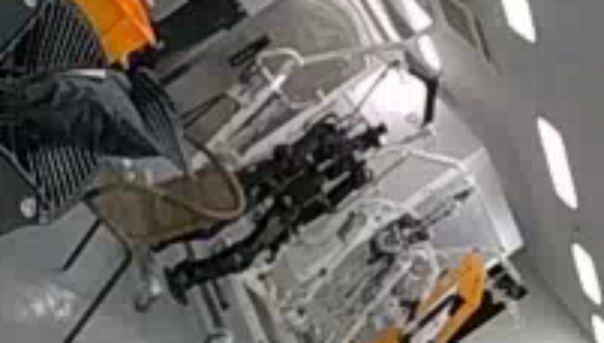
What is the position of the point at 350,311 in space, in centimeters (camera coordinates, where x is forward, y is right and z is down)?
(551.2, 39.7, 113.2)

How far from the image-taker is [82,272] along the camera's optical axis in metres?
2.760

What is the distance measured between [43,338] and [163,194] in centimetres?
67.9

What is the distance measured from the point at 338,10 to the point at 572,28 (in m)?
1.798

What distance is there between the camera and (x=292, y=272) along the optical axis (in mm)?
5408

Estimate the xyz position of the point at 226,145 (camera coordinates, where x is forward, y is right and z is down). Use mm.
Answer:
(3953, -450, -161)

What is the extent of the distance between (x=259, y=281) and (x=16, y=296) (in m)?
2.654

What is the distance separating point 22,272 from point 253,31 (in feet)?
10.061

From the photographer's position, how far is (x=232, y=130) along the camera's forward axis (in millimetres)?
3856

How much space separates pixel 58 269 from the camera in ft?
8.557

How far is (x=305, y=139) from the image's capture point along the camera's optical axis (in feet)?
10.654

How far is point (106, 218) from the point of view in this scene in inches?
80.32

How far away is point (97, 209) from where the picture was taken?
6.544ft

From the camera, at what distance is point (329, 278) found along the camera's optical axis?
530.3cm

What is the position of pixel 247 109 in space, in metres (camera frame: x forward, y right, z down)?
(3.809, -0.314, -0.365)

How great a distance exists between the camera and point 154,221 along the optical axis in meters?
2.205

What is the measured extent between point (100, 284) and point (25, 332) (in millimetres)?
641
